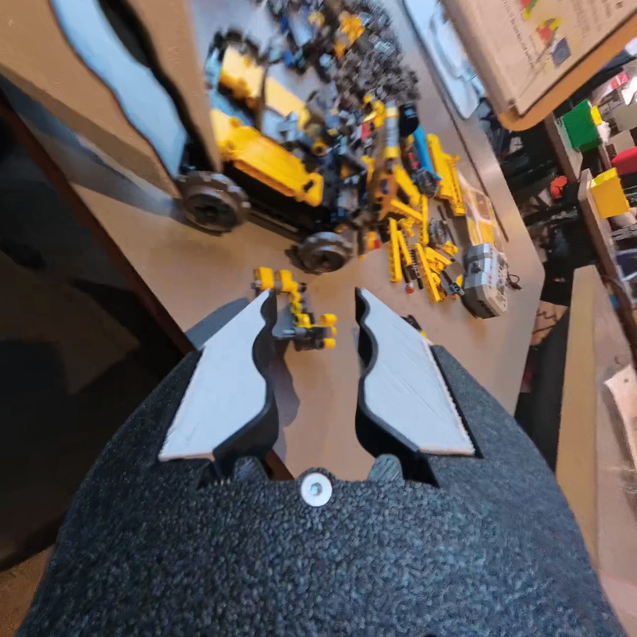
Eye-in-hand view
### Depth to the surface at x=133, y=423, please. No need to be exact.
7 centimeters

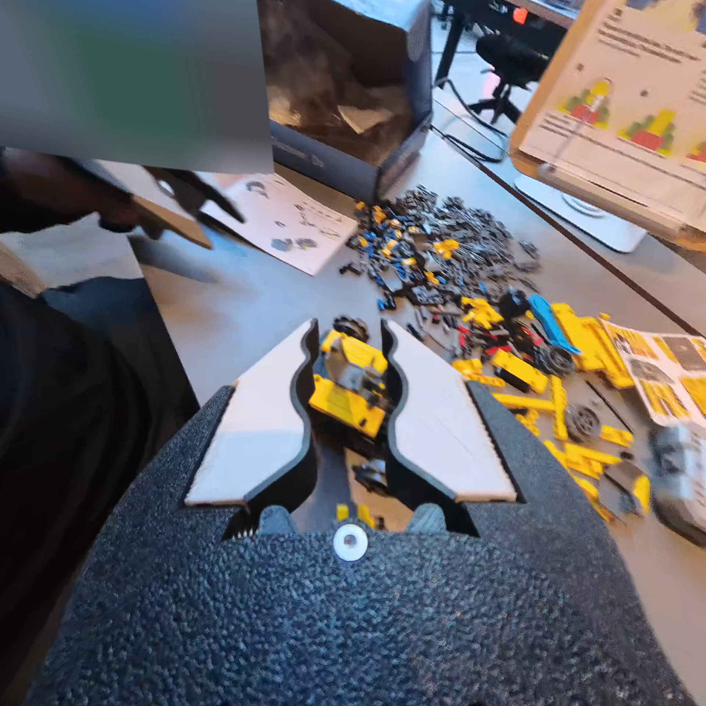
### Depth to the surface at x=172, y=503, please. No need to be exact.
6 centimeters

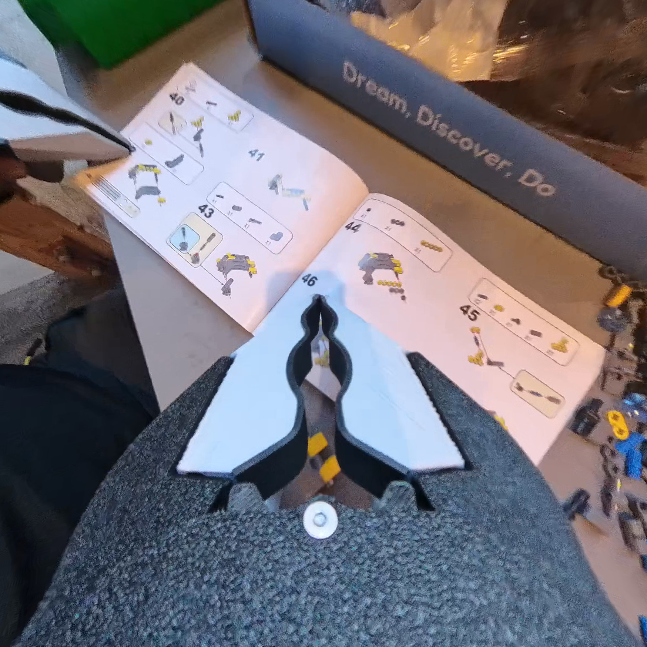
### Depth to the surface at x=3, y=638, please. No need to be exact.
15 centimeters

